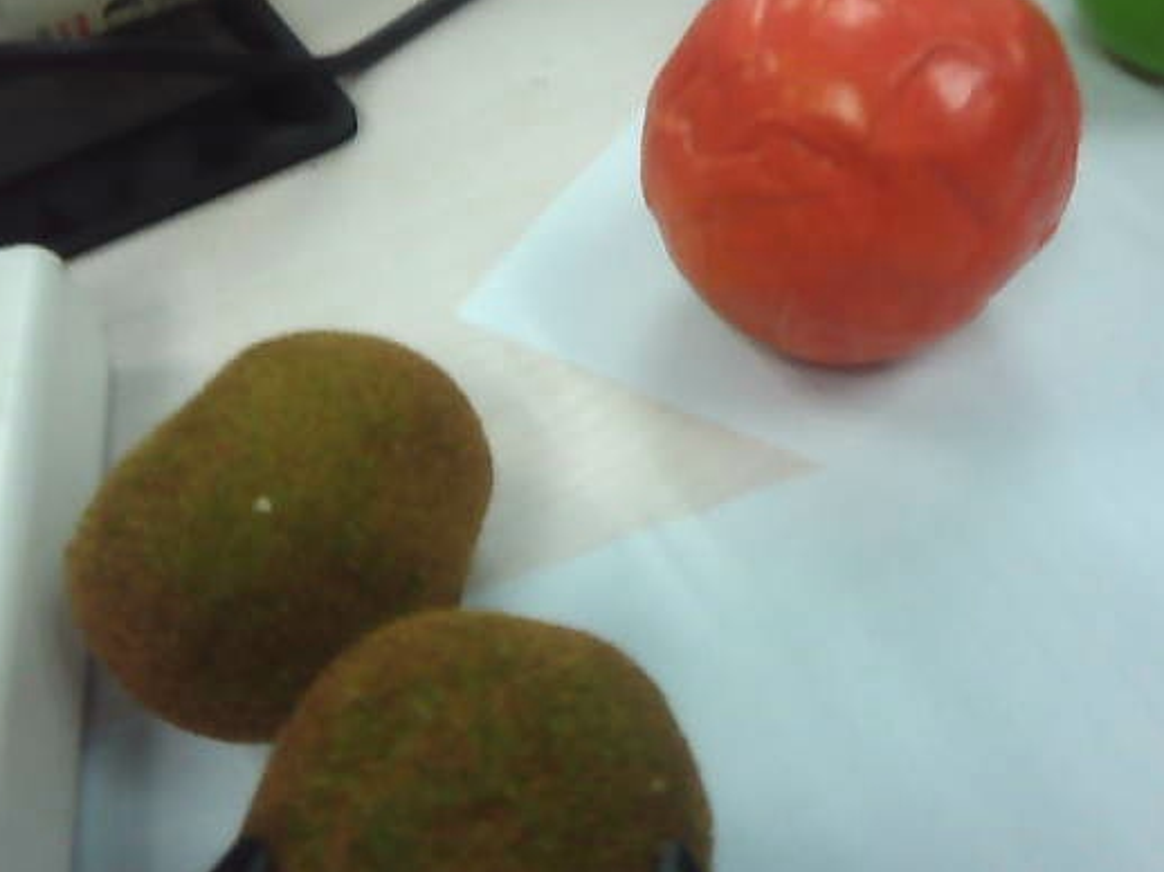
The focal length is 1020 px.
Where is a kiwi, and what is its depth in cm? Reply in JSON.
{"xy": [306, 504], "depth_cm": 14.4}
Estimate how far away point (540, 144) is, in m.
0.270
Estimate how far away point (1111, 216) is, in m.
0.229
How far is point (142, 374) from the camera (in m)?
0.235
